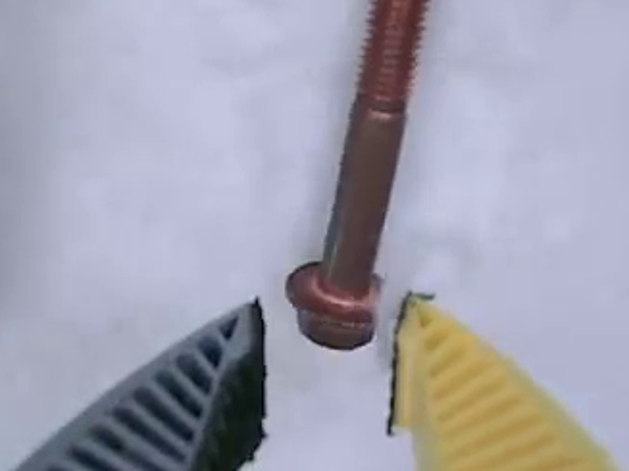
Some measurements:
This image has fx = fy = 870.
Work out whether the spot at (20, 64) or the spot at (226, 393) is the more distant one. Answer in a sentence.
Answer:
In this photo, of the spot at (20, 64) and the spot at (226, 393), the more distant one is the spot at (20, 64).
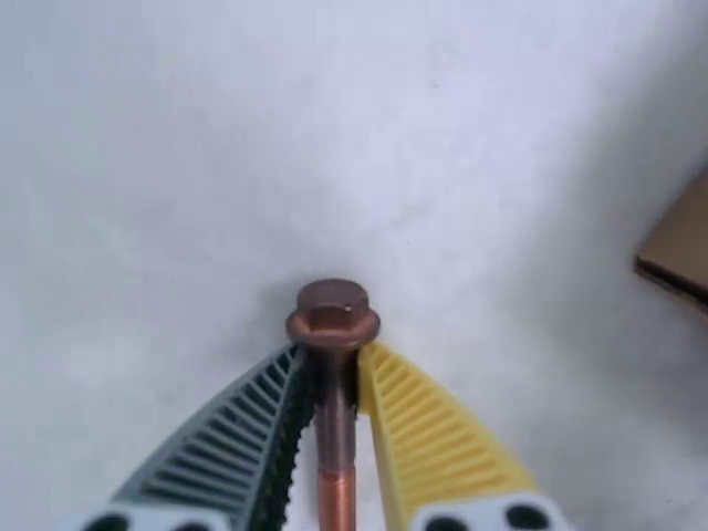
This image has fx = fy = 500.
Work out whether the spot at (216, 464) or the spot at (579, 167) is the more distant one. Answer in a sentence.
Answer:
In this photo, of the spot at (216, 464) and the spot at (579, 167), the more distant one is the spot at (579, 167).
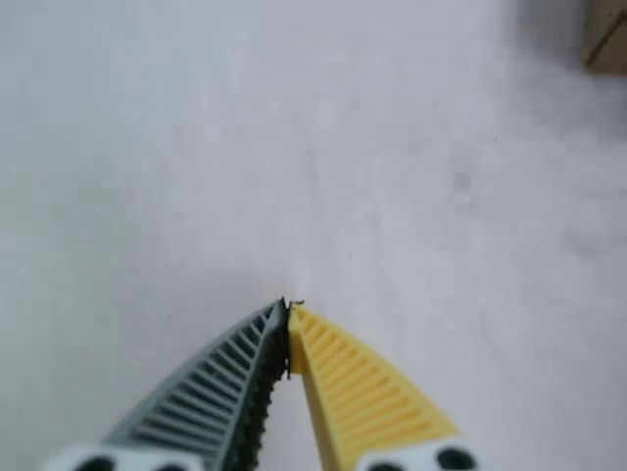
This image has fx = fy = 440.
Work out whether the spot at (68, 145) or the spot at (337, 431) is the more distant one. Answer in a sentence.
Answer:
In this photo, of the spot at (68, 145) and the spot at (337, 431), the more distant one is the spot at (68, 145).
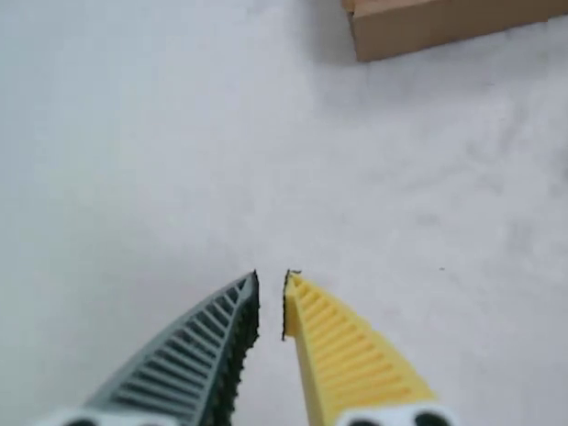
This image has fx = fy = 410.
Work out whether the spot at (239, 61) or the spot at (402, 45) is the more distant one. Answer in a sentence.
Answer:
In this photo, of the spot at (239, 61) and the spot at (402, 45), the more distant one is the spot at (239, 61).
